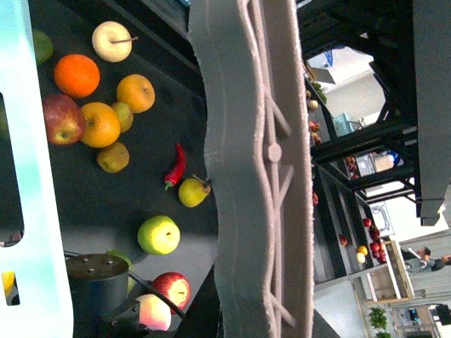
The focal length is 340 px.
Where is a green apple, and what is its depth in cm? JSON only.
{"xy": [159, 234], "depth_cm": 59.7}
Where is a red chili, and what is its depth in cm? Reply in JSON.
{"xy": [174, 178], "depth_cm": 73.6}
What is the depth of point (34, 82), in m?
0.200
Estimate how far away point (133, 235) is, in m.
0.617
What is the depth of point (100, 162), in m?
0.588
